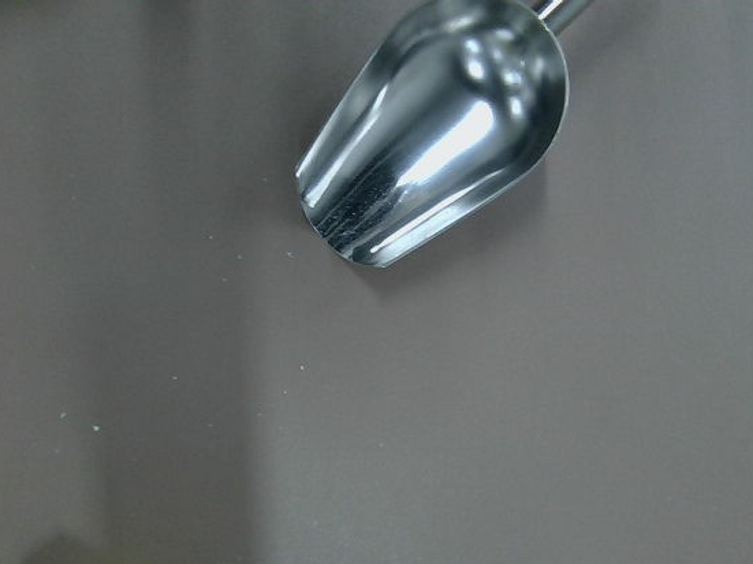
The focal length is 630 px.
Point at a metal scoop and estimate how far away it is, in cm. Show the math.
Pixel: (451, 112)
Edge pixels: (372, 59), (525, 171)
Span in the image = sqrt((525 - 372)^2 + (171 - 59)^2) = 190 px
Real span ≈ 9.5 cm
Distance = focal length * real span / span in the image = 630 * 9.5 / 190 = 31.5 cm
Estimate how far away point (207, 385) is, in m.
0.349
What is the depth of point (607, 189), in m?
0.348
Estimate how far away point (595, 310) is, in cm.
35.0
